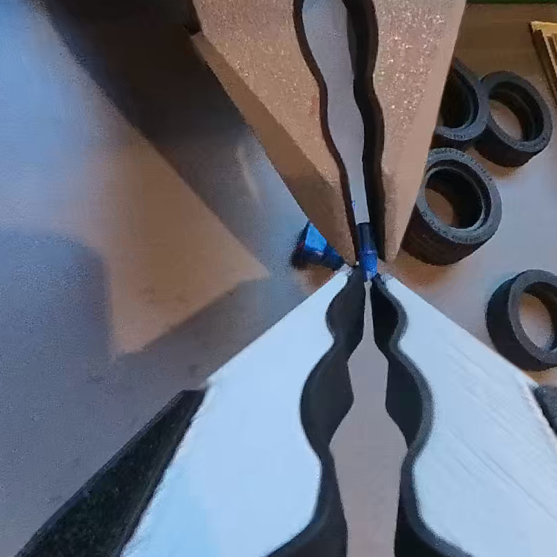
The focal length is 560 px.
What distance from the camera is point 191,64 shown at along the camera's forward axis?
23.0cm

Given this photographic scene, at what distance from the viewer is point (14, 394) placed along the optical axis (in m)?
0.175

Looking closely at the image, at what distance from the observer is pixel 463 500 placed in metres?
0.070

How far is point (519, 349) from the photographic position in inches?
8.24

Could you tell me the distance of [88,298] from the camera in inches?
7.48

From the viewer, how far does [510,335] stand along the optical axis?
211 millimetres
